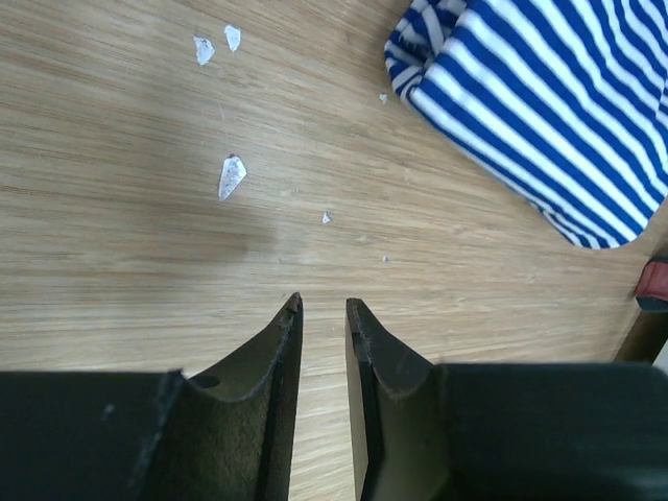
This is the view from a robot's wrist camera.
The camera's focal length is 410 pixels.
The spot at pixel <275, 296> — depth?
The depth is 18 centimeters.
depth from camera for the spot at pixel <513, 238>
Roughly 27 centimeters.
Which one's further back, the spot at pixel <485, 206> or the spot at pixel <72, 122>?
The spot at pixel <485, 206> is the farther one.
Is the spot at pixel <653, 268> farther from the camera than the spot at pixel <305, 169>, or is it the other way around?
That would be the spot at pixel <653, 268>.
Depth to the spot at pixel <563, 47>, please.
It's about 17 centimeters away.
What is the distance between the spot at pixel <653, 268> and the spot at pixel <275, 296>, measured point to point?
About 43 centimeters apart.
Distance from the spot at pixel <513, 238> to the spot at pixel <563, 47>?
Straight line: 13 centimeters.
